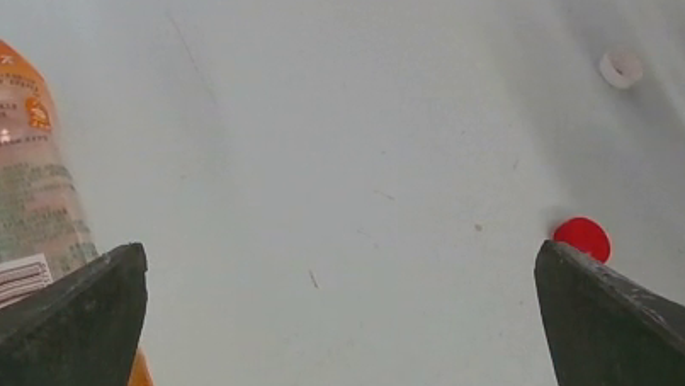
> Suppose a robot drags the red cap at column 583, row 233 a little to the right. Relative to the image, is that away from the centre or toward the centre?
away from the centre
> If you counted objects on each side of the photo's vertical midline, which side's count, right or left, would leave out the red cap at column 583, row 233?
left
